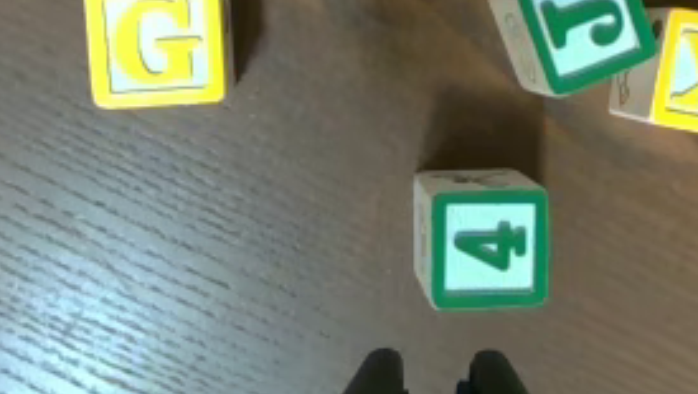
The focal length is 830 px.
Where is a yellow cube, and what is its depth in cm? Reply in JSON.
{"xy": [158, 13], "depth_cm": 18.9}
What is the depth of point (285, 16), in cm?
22.4
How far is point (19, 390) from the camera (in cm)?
22.1
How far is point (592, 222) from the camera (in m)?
0.242
